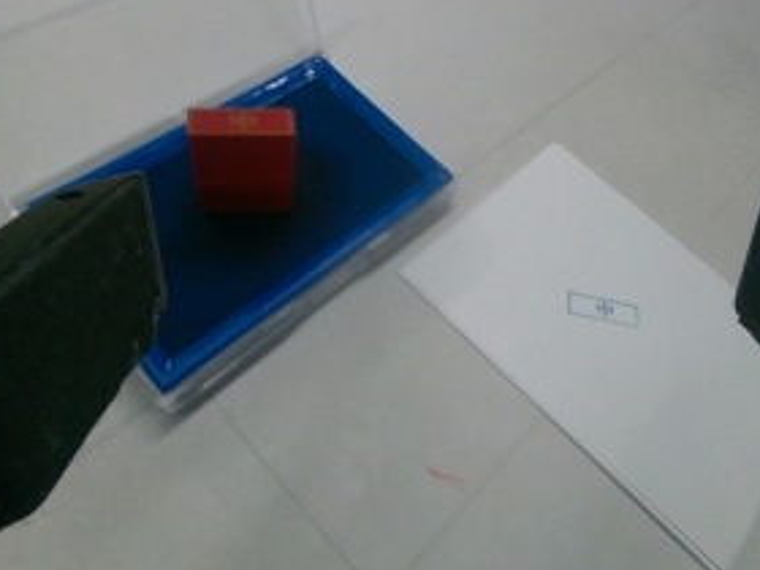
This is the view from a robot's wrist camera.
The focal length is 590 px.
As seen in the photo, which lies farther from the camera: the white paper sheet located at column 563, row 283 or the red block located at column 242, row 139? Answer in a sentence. Looking at the white paper sheet located at column 563, row 283 and the red block located at column 242, row 139, the one further back is the white paper sheet.
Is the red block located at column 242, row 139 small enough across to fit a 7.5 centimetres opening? yes
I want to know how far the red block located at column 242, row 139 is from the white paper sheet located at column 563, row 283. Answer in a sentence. The distance of the red block located at column 242, row 139 from the white paper sheet located at column 563, row 283 is about 13.7 centimetres.
